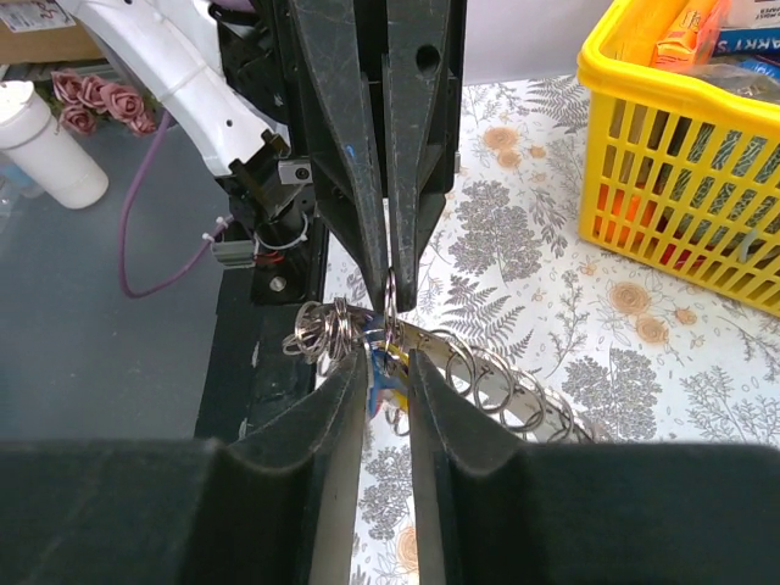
The straight-line distance between the gripper tips and the basket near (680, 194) is 381 mm.
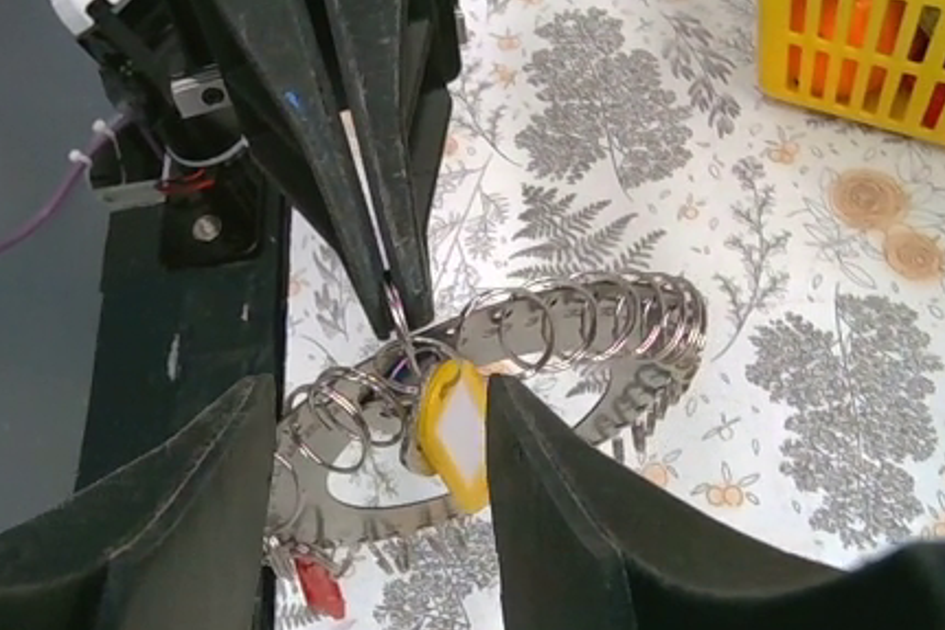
The straight-line distance between the gripper tips and the yellow key is 36 mm.
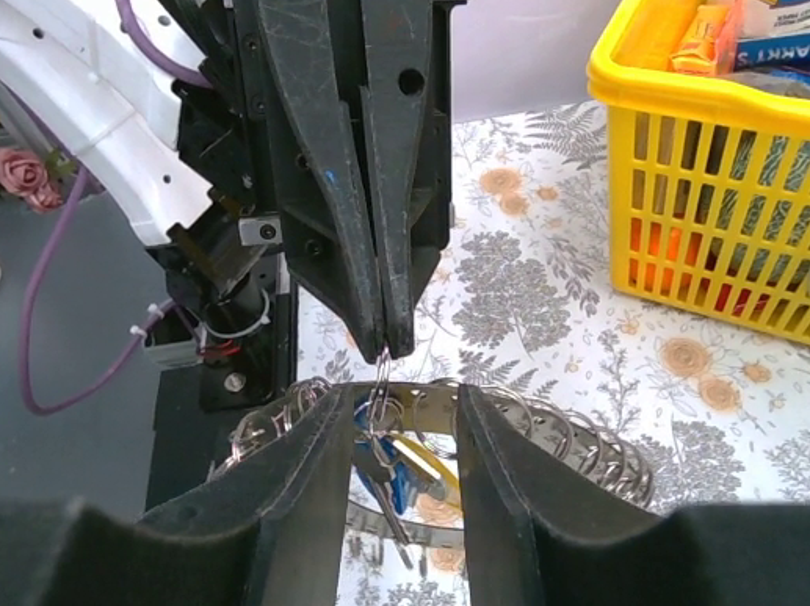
The straight-line distance between the gripper tips and the basket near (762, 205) is 365 mm.
